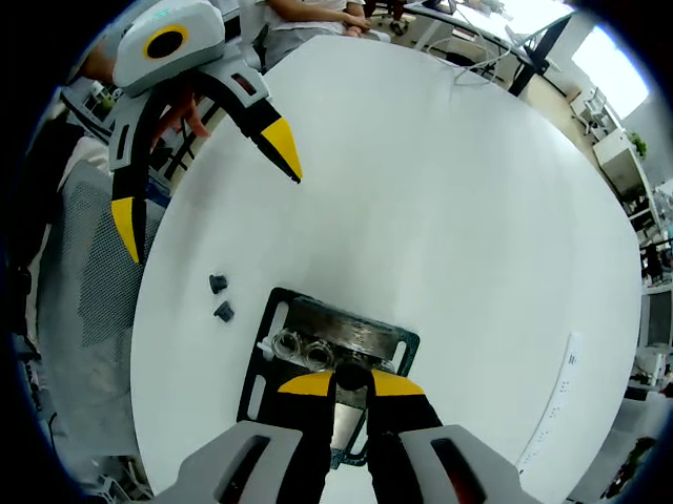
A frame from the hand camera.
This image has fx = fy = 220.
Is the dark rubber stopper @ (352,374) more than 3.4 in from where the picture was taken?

yep

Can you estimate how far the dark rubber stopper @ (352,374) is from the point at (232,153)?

10.2 in

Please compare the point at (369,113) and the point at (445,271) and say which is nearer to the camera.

the point at (445,271)

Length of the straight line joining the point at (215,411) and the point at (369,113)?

15.1 in

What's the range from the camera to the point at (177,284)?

7.4 in

